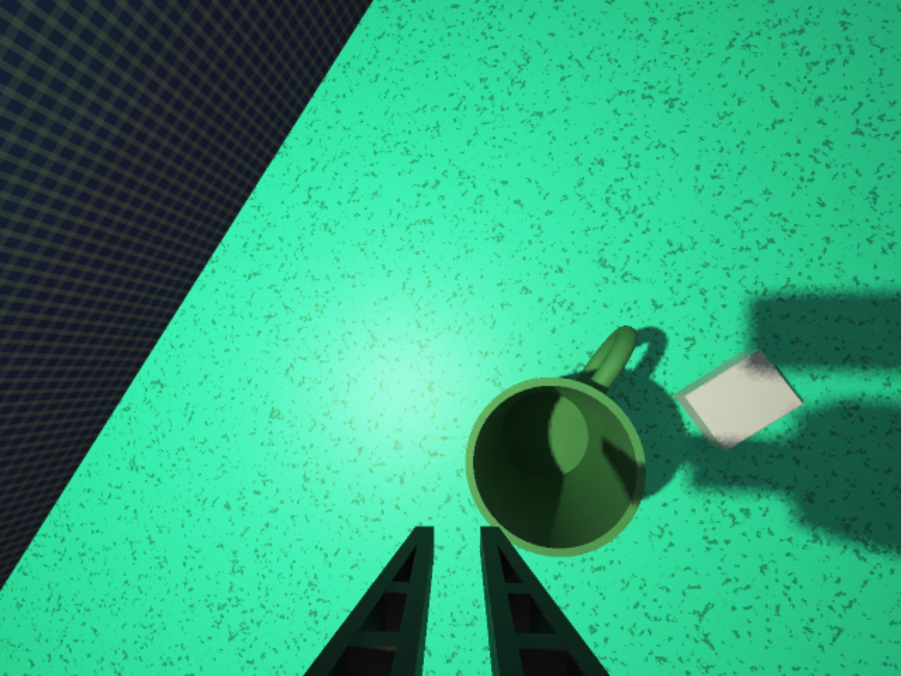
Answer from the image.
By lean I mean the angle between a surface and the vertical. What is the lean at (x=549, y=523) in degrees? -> 2
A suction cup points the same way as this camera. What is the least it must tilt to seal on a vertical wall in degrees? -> 79
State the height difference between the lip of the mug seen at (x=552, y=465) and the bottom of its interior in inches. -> 4.0
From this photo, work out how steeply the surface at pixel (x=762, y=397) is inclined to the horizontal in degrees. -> 0
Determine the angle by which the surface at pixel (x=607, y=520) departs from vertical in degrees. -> 1
